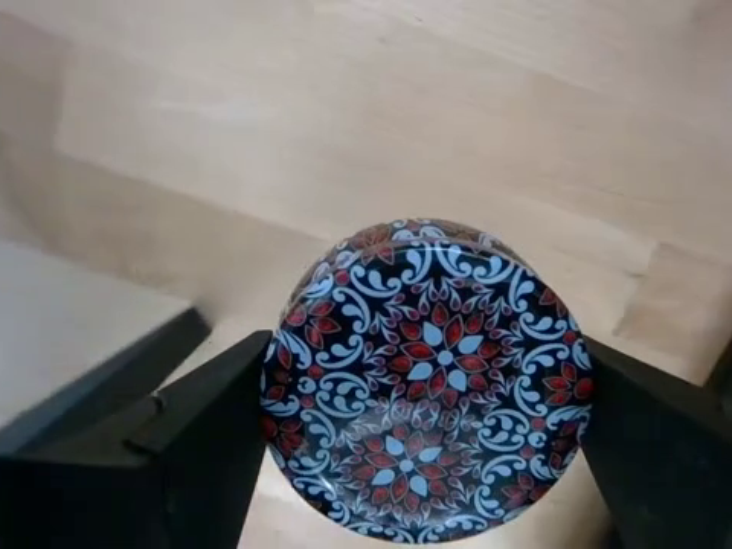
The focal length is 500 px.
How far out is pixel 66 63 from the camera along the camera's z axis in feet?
0.666

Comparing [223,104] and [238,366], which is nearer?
[238,366]

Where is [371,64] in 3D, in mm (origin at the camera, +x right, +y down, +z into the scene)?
(2, -84, 197)

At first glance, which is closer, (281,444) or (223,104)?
(281,444)

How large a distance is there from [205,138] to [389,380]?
0.162 m

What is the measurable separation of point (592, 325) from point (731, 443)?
173mm

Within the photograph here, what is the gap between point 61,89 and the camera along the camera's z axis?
20.6 cm

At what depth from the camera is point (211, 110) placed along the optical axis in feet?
0.674

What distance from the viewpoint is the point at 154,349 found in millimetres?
196

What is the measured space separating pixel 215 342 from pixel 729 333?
239 millimetres

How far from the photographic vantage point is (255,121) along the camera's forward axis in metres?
0.206

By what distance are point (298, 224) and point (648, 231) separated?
153 mm

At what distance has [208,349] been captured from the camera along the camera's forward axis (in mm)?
236

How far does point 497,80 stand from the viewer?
0.644 feet

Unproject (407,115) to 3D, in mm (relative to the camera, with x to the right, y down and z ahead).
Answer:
(17, -65, 202)

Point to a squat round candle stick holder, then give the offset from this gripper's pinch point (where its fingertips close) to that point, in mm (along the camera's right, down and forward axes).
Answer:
[421, 378], offset (-4, -1, -24)

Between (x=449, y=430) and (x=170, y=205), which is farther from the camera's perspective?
(x=170, y=205)

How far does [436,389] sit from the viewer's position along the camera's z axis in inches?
3.35
